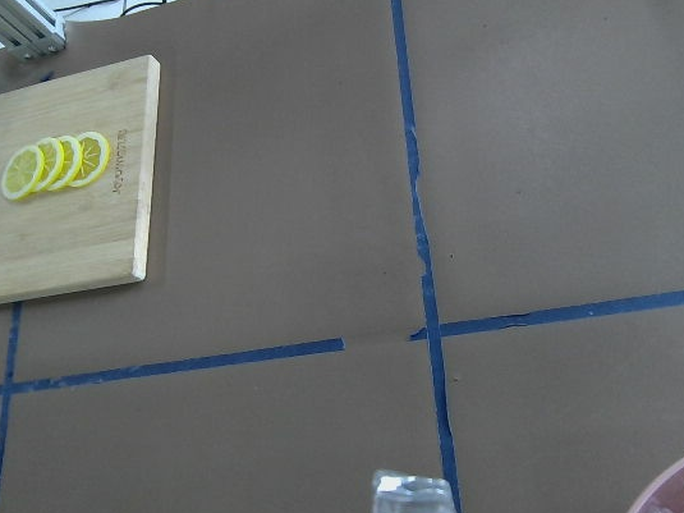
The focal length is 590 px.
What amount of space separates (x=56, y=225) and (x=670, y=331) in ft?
1.76

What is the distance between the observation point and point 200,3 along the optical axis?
25.14 inches

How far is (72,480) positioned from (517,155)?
0.46 meters

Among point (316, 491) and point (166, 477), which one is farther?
point (166, 477)

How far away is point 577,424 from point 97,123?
51.8cm

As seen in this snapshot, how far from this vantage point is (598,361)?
0.41 meters

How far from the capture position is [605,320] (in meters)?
0.41

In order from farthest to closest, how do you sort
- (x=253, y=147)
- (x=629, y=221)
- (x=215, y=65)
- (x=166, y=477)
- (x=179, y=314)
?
(x=215, y=65), (x=253, y=147), (x=179, y=314), (x=166, y=477), (x=629, y=221)

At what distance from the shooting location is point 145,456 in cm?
48.8

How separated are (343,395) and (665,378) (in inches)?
8.92

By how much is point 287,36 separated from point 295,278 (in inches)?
9.99

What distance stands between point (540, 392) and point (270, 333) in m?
0.21

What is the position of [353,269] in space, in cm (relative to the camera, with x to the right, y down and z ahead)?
(0.9, 1.0, 48.6)

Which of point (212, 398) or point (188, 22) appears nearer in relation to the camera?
point (212, 398)

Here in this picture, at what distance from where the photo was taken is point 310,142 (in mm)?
539

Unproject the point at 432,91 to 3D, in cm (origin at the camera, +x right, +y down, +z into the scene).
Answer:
(8.0, -14.5, 51.7)

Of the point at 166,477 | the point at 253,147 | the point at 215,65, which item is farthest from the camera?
the point at 215,65

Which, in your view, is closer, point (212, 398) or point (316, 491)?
point (316, 491)

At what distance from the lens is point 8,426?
1.764 feet

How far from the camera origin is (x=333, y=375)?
0.46 metres

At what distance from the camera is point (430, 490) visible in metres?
0.15

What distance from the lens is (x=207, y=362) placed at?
0.50 metres

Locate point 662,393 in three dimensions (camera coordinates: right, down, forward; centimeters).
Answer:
(21.4, 9.1, 39.0)
